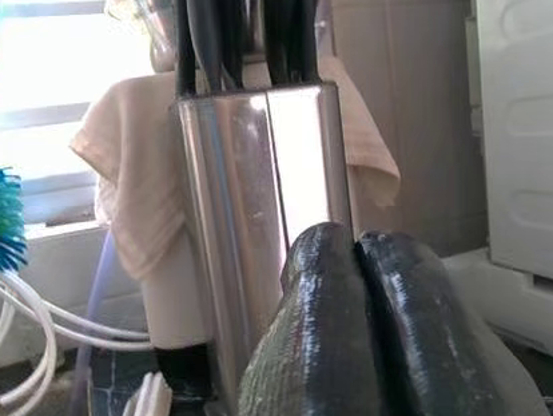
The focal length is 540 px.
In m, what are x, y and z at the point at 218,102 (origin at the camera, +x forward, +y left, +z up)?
(0.346, 0.037, 0.068)

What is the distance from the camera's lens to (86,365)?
1.675ft

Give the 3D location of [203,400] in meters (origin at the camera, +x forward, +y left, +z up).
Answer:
(0.430, 0.059, -0.155)

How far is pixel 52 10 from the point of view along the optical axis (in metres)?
0.56

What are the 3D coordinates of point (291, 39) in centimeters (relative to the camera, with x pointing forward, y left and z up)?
(36.3, -1.0, 11.4)

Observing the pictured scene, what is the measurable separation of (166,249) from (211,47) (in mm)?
174

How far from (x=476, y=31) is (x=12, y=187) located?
44.9 cm

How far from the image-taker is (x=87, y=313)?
532 millimetres

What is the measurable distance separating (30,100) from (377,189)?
1.224 feet

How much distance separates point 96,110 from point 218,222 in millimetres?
165

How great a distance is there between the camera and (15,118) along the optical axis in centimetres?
55.7

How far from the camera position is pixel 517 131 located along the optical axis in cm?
49.7

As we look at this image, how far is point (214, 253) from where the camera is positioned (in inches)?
14.43

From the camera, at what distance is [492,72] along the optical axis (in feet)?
1.69

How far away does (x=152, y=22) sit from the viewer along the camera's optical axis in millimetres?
469

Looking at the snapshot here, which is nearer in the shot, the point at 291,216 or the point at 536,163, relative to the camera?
the point at 291,216

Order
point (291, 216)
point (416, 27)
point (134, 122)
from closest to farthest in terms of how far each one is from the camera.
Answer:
point (291, 216)
point (134, 122)
point (416, 27)

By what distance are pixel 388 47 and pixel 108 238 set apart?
0.41 m

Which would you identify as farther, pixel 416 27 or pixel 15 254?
pixel 416 27

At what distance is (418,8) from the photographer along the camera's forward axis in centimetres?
67.8

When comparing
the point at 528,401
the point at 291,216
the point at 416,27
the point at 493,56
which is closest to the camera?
the point at 528,401

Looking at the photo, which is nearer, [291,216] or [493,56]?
[291,216]

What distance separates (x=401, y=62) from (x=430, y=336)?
66.2 cm
